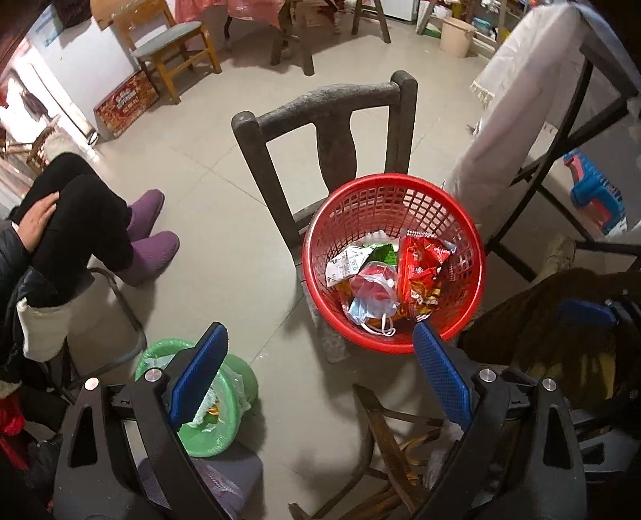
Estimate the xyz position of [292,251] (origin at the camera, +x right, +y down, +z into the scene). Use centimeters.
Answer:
(-5.1, -1.1, 44.5)

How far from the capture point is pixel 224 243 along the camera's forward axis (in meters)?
0.73

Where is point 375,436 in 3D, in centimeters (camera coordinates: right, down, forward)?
(8.3, 27.0, 29.3)

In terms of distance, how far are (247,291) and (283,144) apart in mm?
557

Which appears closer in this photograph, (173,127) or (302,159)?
(302,159)

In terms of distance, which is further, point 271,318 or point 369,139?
point 369,139

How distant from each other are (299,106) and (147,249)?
0.67m

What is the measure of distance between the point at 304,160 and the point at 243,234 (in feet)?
1.10

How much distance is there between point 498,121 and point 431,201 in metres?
0.14

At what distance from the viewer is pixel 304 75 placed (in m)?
1.03

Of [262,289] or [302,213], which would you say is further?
[262,289]

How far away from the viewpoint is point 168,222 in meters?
0.78

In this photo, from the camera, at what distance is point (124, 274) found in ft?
1.94

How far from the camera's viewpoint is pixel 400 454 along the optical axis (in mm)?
232

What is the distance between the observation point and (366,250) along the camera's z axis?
0.927ft

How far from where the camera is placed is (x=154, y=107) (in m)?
1.11

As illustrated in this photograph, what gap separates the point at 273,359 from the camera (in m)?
0.61
